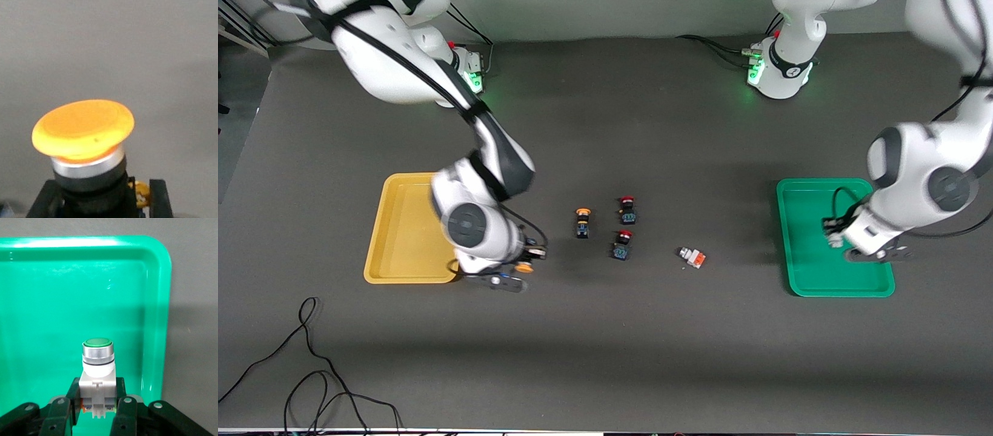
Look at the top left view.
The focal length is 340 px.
- In terms of distance from the camera, does the spot at pixel (171, 109) exceed the spot at pixel (139, 215)? Format: JSON
- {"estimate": true}
- In terms of distance from the camera, does the spot at pixel (152, 188) exceed the yellow-capped button @ (84, 144)? Format: JSON
- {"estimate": true}
- In terms of distance from the camera, does the spot at pixel (198, 29) exceed the spot at pixel (43, 161)? Format: JSON
- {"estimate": false}
